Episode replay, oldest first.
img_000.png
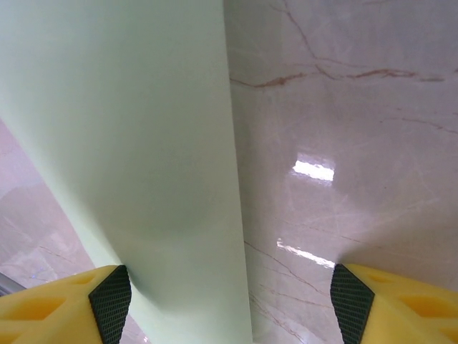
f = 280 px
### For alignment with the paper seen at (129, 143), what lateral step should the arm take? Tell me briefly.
About 0.032 meters left.

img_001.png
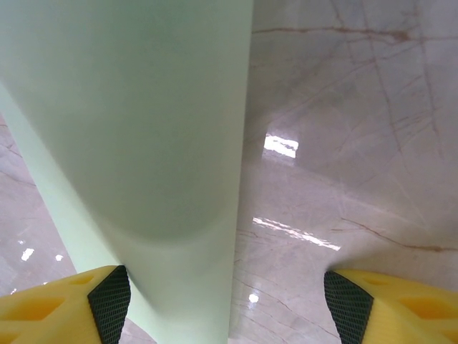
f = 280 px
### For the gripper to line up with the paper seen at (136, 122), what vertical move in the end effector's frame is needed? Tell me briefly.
0.052 meters up.

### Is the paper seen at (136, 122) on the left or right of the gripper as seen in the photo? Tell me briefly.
That's left.

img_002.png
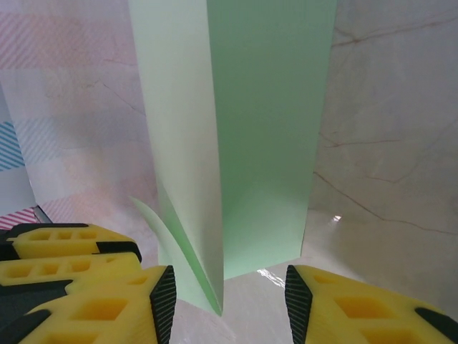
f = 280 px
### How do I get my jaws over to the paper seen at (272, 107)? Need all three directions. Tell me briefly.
Approximately 0.014 meters right, 0.051 meters up and 0.026 meters forward.

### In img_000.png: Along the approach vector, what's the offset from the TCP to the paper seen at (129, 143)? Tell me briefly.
About 0.017 meters, forward only.

